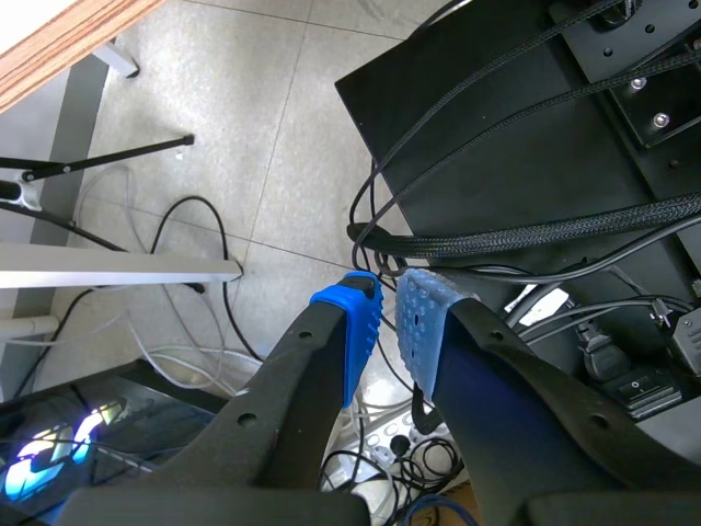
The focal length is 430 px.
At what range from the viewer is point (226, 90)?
947 mm

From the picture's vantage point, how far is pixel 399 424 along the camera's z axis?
0.81 meters

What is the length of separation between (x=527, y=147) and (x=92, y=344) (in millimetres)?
1061

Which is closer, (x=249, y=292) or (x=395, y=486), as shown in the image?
(x=395, y=486)

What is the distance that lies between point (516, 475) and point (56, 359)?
48.85 inches

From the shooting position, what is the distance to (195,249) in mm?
960

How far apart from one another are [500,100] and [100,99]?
1.03 m

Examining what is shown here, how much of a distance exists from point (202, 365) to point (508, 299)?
0.80m

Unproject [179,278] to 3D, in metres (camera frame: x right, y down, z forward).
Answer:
(-0.279, 0.011, 0.686)

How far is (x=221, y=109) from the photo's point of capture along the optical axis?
3.114 feet

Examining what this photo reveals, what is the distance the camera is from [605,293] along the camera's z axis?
308 mm

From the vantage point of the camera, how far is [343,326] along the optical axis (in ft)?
0.32

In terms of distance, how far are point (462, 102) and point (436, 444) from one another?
0.66 metres

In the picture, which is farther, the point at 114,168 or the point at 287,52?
the point at 114,168

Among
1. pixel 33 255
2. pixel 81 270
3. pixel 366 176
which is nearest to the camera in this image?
pixel 33 255

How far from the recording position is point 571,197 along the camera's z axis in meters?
0.32

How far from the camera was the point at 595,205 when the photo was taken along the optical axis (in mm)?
314

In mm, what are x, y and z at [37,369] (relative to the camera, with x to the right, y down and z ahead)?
(-779, 242, 1049)

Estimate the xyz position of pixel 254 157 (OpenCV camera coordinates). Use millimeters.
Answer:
(-216, -249, 933)

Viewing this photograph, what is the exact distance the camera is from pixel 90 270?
456 mm

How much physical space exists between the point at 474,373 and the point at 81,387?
3.078 ft

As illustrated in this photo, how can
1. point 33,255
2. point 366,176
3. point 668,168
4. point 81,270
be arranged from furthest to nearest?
point 366,176 > point 81,270 > point 33,255 > point 668,168

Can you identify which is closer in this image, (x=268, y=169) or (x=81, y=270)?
(x=81, y=270)
